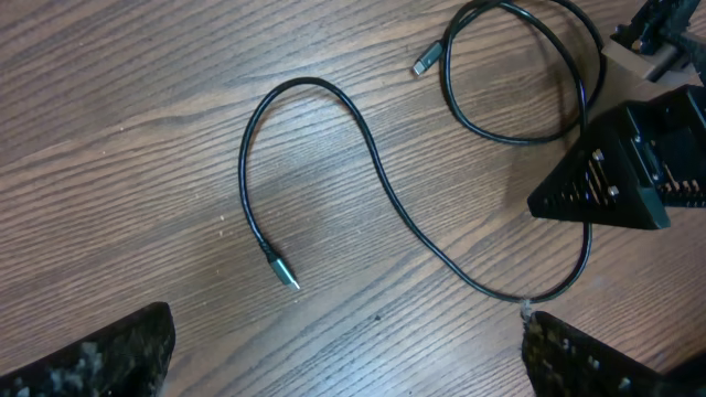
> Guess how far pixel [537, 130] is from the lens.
11.3 inches.
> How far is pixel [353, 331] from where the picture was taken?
10.7 inches.
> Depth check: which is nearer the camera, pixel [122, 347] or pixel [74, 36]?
Pixel [122, 347].
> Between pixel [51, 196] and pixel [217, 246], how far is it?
4.4 inches.
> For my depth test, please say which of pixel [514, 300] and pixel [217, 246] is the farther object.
Pixel [514, 300].
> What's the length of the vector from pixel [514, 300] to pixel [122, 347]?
11.3 inches.
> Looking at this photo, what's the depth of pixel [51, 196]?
9.2 inches.
